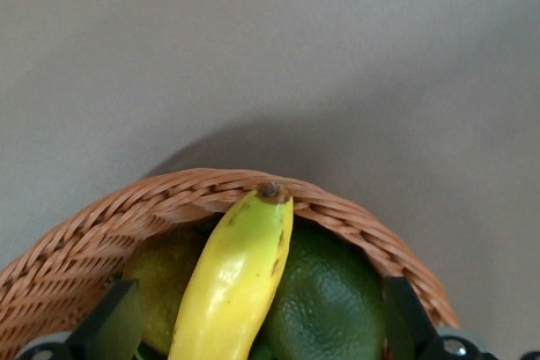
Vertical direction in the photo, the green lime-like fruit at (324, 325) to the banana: up.
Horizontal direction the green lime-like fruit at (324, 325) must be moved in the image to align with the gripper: left.
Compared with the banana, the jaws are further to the right in the image.
